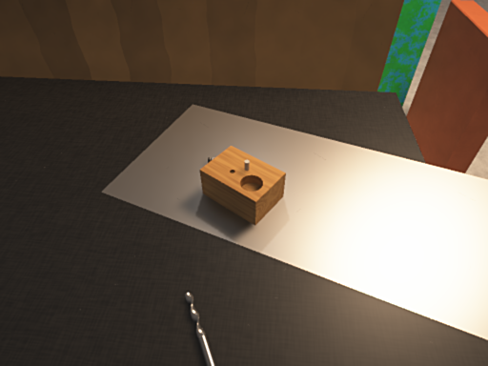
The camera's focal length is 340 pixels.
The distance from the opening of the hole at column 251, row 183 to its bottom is 1.6 cm.
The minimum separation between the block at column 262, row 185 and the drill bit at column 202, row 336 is 13.6 cm.
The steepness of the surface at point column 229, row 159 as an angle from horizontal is 0°.
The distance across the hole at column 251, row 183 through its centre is 3.4 cm.
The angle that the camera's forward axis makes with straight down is 45°.
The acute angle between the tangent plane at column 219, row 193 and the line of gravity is 0°.
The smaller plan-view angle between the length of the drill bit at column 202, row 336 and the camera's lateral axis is 67°.
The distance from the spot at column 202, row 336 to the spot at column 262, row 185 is 22.0 cm.
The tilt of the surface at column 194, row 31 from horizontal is 90°.
